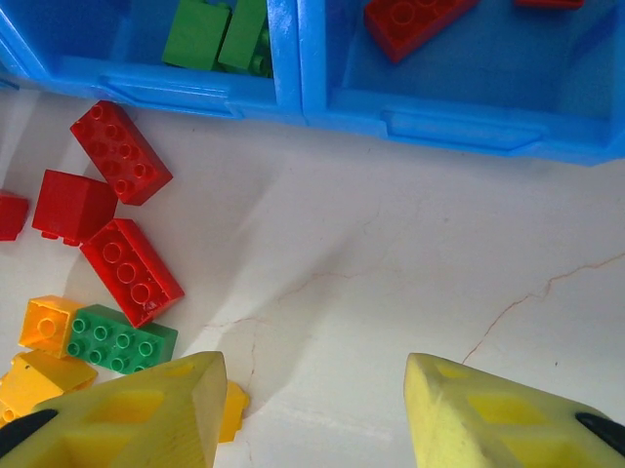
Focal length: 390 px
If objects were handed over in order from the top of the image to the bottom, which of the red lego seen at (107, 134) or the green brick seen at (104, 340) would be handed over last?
the green brick
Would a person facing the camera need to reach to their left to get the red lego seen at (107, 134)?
no
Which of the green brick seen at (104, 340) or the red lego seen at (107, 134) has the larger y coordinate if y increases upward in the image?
the red lego
